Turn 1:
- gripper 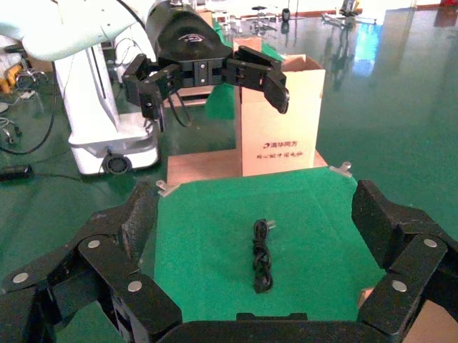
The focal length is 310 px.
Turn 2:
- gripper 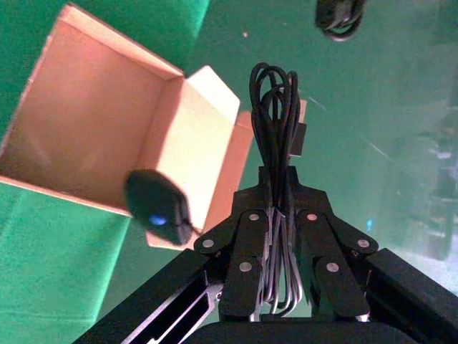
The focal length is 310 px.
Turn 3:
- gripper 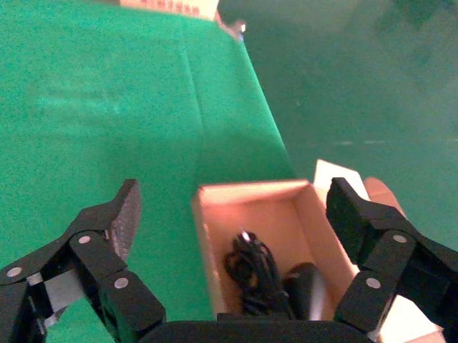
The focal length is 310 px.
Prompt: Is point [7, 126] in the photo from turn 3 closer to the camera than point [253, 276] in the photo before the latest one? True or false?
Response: false

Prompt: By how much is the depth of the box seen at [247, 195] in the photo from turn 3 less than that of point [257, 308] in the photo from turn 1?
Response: 0.17 metres

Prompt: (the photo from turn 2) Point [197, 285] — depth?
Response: 0.09 metres

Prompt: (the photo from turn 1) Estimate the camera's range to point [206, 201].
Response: 0.87 metres

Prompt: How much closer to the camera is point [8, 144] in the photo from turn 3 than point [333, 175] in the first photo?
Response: 0.54 metres

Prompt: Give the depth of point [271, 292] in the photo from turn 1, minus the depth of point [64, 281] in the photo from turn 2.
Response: 0.18 metres

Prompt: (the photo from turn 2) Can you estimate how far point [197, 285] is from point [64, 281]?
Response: 0.42 metres

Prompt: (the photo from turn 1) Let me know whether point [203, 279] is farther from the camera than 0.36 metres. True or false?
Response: true

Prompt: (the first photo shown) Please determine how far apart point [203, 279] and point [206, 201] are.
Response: 0.26 metres

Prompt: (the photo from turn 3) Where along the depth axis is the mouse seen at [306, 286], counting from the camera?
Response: 0.37 metres

